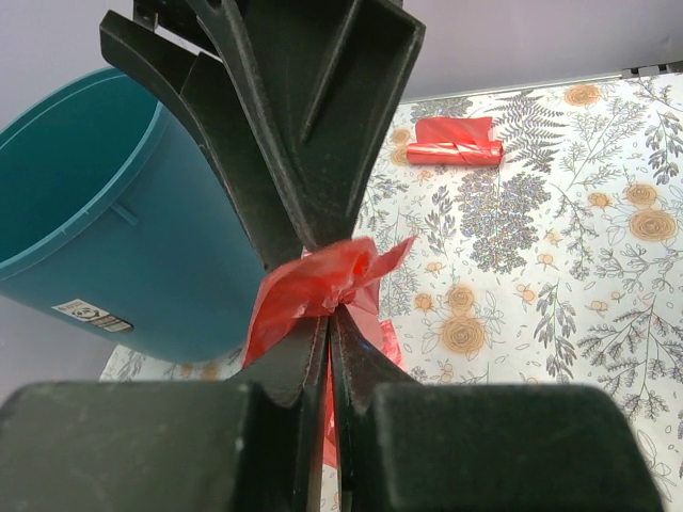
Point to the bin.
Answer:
(102, 225)

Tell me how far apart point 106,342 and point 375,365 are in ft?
2.017

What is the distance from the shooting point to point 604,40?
55.2 cm

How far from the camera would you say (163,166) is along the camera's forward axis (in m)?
0.329

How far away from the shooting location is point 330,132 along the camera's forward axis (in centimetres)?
12.9

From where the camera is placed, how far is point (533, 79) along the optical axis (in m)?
0.613

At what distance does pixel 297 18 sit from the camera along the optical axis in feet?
0.420

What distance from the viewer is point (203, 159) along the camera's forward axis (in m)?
0.391

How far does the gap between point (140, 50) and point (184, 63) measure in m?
0.016

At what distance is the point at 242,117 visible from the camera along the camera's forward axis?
0.168 metres

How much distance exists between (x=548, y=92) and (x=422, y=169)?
0.660 ft

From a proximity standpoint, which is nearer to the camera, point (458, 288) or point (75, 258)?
point (75, 258)

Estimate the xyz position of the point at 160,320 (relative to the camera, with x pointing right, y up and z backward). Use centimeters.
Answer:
(-16.4, -5.8, -39.7)

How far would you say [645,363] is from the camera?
358 millimetres

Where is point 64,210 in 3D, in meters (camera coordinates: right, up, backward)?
(-0.301, 0.055, -0.464)

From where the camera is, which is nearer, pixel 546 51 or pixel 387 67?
pixel 387 67

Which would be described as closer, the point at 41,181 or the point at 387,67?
the point at 387,67

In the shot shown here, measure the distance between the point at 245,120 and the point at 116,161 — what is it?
1.237 feet
